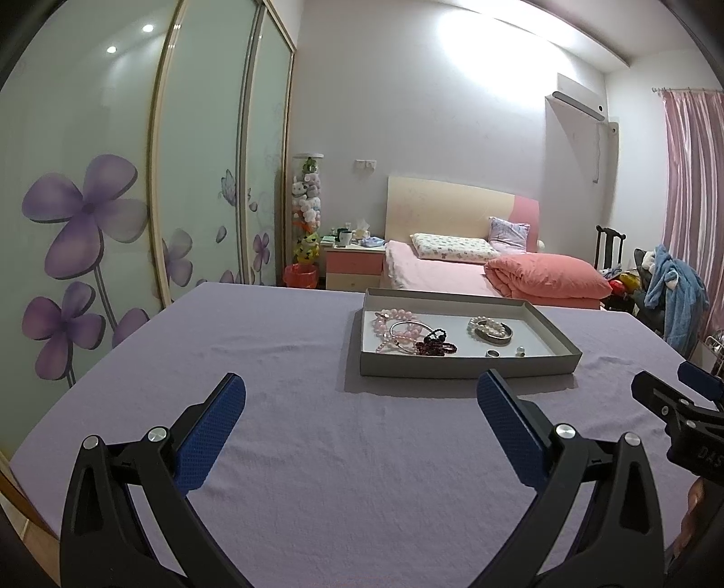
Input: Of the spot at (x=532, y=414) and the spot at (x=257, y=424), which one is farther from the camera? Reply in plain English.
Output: Of the spot at (x=257, y=424) and the spot at (x=532, y=414), the one with the larger depth is the spot at (x=257, y=424).
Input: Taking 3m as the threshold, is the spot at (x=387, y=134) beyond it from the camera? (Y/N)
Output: N
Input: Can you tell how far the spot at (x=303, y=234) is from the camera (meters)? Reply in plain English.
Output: The image puts the spot at (x=303, y=234) at a depth of 2.239m.
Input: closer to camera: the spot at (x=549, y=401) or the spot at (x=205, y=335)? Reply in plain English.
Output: Comparing the spot at (x=549, y=401) with the spot at (x=205, y=335), the nearer to the camera is the spot at (x=549, y=401).
